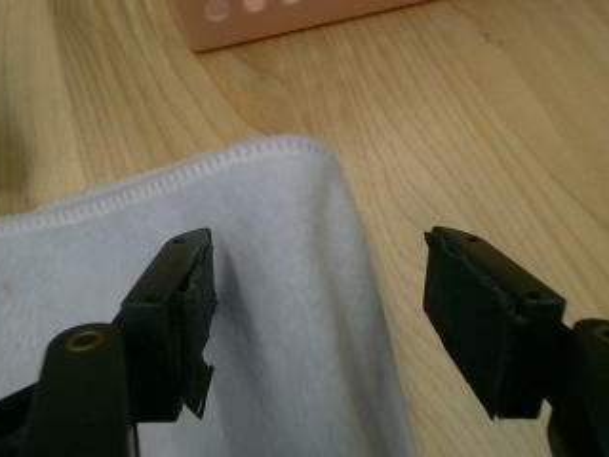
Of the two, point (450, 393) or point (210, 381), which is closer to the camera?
point (210, 381)

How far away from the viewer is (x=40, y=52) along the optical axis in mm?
170

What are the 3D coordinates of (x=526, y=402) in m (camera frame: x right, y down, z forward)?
(0.037, 0.029, 0.071)

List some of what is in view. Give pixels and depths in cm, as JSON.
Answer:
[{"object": "towel", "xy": [25, 305], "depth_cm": 10.3}]

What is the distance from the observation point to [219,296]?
0.11m

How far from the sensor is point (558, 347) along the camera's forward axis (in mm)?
68

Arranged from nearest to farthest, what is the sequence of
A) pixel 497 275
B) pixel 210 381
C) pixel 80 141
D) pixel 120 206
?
1. pixel 497 275
2. pixel 210 381
3. pixel 120 206
4. pixel 80 141

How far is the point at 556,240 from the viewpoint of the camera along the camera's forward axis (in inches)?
6.08

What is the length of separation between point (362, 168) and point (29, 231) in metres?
0.11

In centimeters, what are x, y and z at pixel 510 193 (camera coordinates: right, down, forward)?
(7.8, -1.3, 16.0)

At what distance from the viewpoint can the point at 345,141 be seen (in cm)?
16.4

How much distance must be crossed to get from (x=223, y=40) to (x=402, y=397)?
15.1cm

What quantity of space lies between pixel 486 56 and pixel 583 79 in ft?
0.14

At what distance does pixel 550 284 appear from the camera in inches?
5.83

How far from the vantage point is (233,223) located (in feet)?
0.36

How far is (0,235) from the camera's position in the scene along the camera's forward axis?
112 millimetres

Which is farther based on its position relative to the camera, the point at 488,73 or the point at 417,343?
the point at 488,73

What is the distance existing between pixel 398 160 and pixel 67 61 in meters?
0.14
